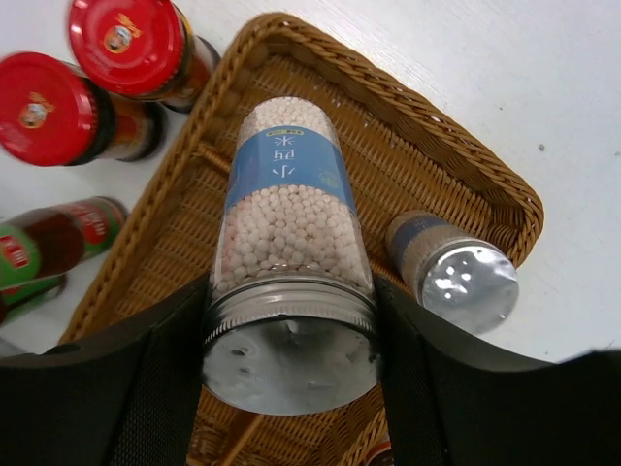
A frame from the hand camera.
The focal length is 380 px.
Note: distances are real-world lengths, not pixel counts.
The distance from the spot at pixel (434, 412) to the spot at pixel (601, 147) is 40.0 centimetres.
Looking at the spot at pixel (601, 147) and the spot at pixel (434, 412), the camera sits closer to the spot at pixel (434, 412).
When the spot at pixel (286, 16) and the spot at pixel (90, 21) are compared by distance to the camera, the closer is the spot at pixel (90, 21).
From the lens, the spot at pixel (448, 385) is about 6.3 centimetres away.
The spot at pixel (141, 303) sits 38.5 centimetres from the camera.
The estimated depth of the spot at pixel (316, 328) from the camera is 9.8 centimetres.
